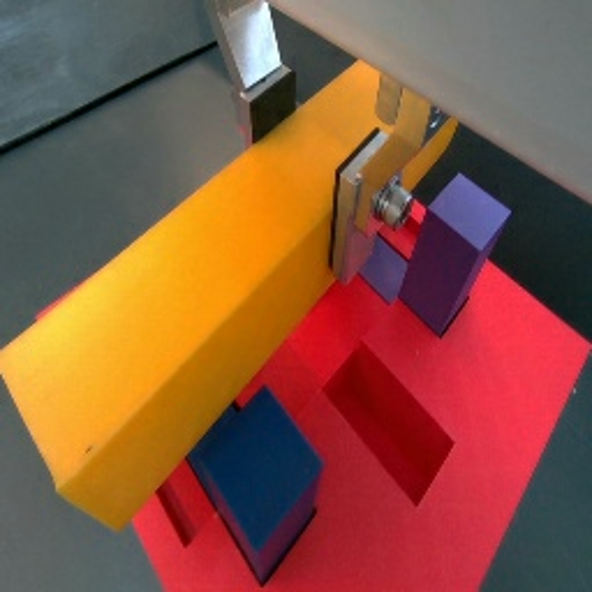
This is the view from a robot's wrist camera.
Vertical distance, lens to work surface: 0.229 m
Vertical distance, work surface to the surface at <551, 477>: 0.000 m
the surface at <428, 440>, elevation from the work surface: 0.036 m
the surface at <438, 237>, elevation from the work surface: 0.099 m
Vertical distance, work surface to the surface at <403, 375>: 0.053 m
